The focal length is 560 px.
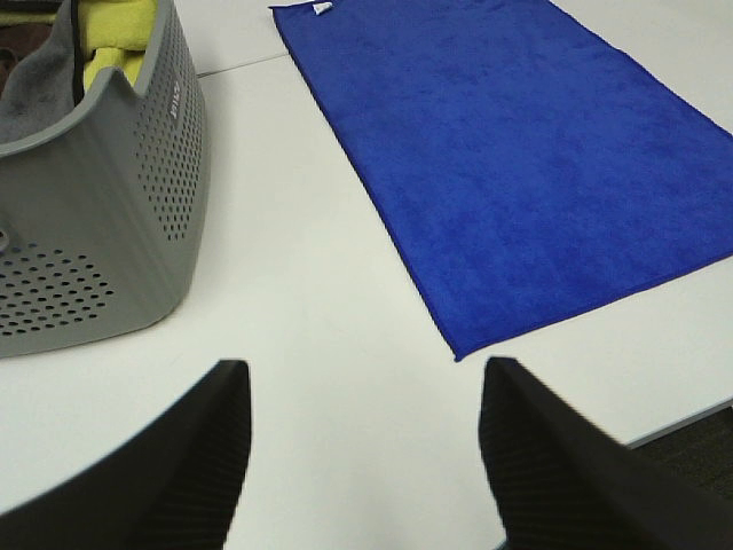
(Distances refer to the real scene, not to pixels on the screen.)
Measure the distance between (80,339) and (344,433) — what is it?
22.0cm

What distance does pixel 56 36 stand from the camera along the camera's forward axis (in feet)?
1.571

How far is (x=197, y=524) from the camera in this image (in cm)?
8.6

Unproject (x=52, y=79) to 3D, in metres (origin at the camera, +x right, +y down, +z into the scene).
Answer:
(-0.259, -0.142, 0.474)

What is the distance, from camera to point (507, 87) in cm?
61.1

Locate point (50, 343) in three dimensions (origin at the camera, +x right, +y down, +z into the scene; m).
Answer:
(-0.237, 0.070, 0.431)

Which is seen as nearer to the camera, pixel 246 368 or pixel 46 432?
pixel 246 368

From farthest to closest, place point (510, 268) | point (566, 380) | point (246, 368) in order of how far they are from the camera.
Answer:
point (510, 268) → point (566, 380) → point (246, 368)

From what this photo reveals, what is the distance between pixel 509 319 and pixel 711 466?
0.772 meters

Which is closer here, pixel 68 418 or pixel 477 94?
pixel 68 418

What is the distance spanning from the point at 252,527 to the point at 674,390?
28.7 cm

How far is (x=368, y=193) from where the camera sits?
53.1 cm

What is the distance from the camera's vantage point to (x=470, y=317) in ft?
1.407

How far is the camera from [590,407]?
14.87 inches

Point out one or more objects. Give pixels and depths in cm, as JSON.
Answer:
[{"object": "yellow-green cloth", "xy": [115, 34], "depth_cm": 48.4}]

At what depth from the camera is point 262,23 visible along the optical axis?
75.9cm

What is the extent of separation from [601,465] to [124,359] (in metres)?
0.424

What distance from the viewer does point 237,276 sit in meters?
0.481
